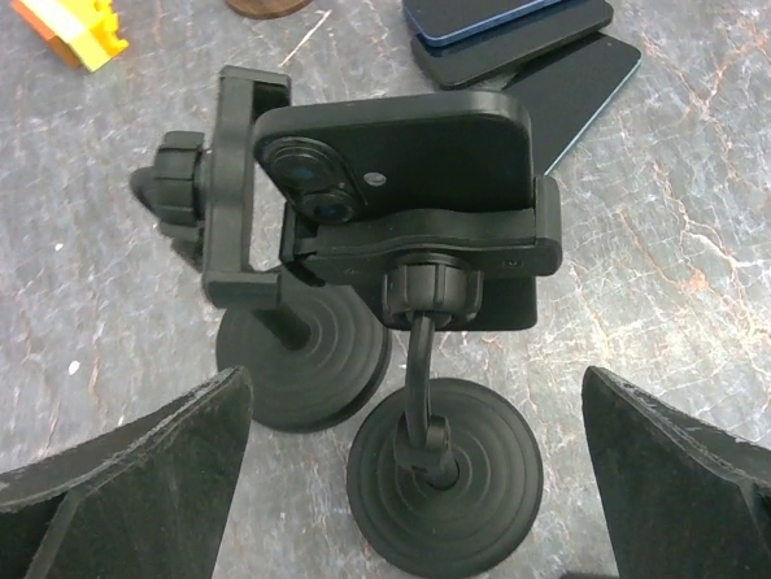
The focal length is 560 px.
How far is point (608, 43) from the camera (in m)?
0.42
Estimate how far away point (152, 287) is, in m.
0.39
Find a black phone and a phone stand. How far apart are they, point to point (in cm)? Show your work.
Black phone: pixel (366, 159), depth: about 13.9 cm
Phone stand: pixel (301, 334), depth: about 33.7 cm
Difference in the image plane: about 7.9 cm
Depth difference = 33.7 - 13.9 = 19.8 cm
Total distance = sqrt(difference in the image plane^2 + depth difference^2) = sqrt(7.9^2 + 19.8^2) = 21.3 cm
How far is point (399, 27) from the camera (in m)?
0.45
